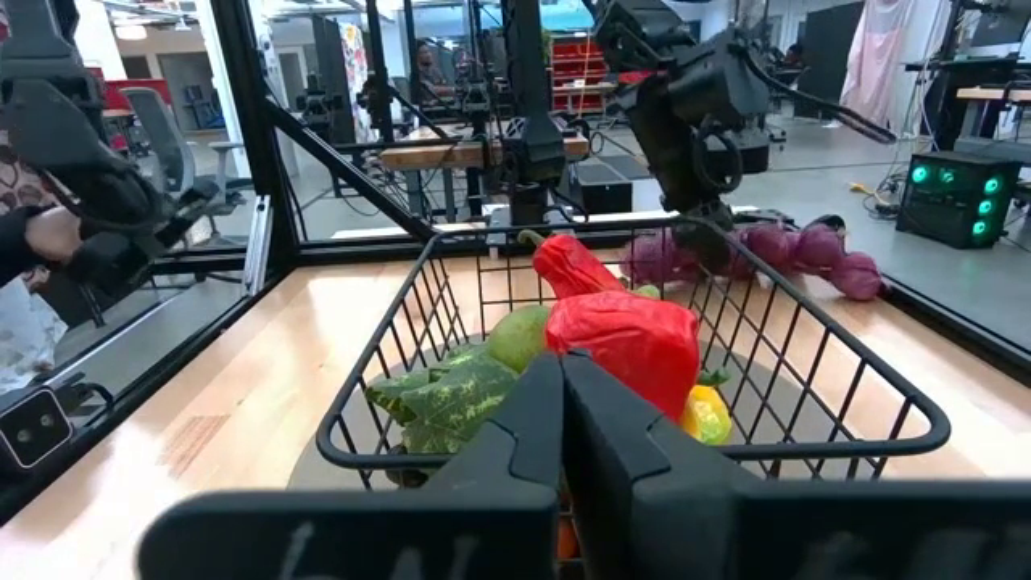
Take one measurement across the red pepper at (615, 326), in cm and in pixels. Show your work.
Actual span: about 7.7 cm
Edge pixels: (566, 298), (697, 374)
Span in pixels = sqrt((697 - 566)^2 + (374 - 298)^2) = 151 px
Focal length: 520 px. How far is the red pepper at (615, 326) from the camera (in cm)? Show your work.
Depth = focal length * actual span / span in pixels = 520 * 7.7 / 151 = 26.5 cm
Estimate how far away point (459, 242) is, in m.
0.748
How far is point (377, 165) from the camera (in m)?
1.962
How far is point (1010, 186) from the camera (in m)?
2.913
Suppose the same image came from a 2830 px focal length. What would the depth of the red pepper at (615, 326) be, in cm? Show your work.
Depth = focal length * actual span / span in pixels = 2830 * 7.7 / 151 = 144.3 cm
